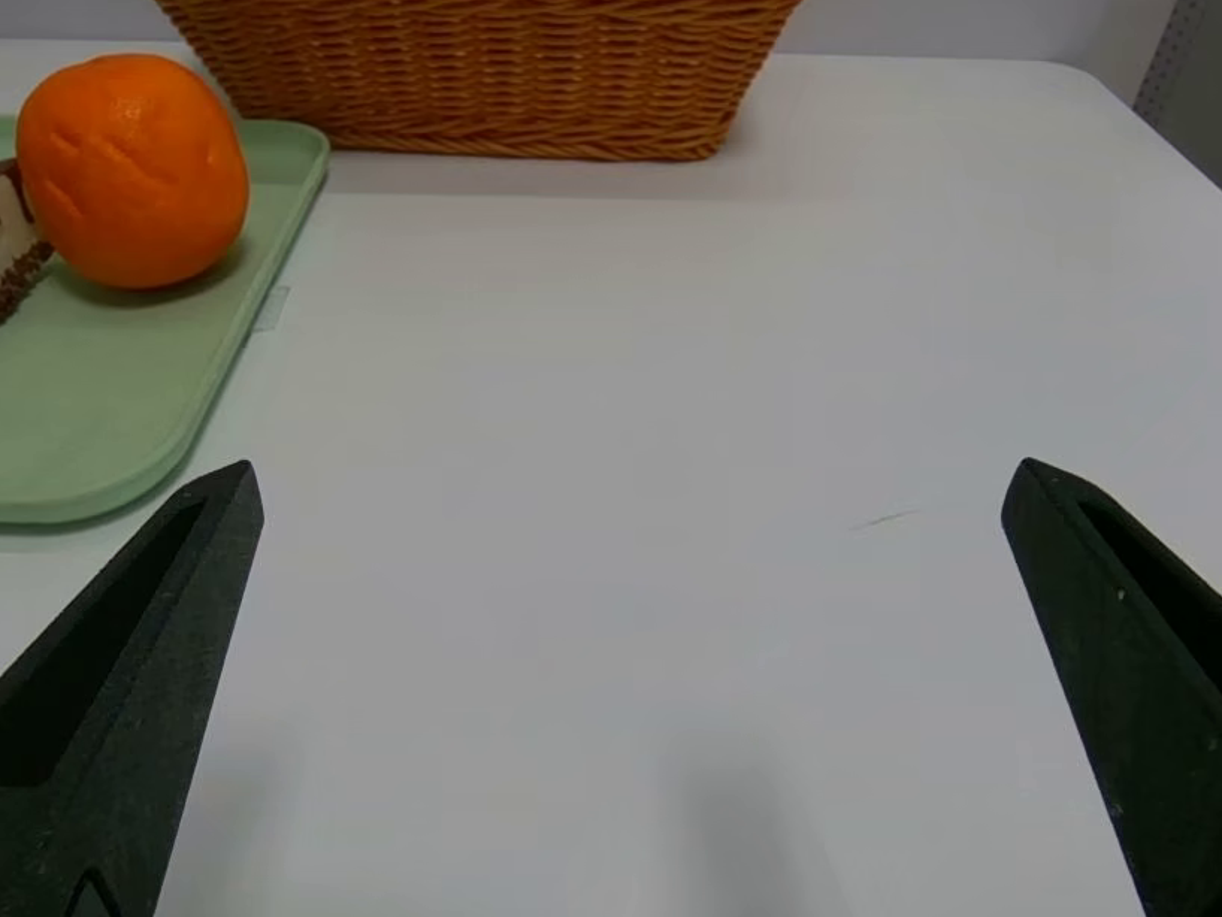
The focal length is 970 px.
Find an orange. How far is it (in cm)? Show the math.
Location: (123, 136)
Endpoints: (30, 202), (236, 139)
Size in the image = √((236 - 30)² + (202 - 139)²) = 215 px
Real size ≈ 6.9 cm
Distance from the camera = focal length · real size / size in the image = 970 · 6.9 / 215 = 31.1 cm
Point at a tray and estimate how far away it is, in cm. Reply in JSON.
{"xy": [50, 427], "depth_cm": 29.0}
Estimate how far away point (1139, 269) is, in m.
0.377
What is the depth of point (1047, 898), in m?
0.186
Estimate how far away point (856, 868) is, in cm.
19.1
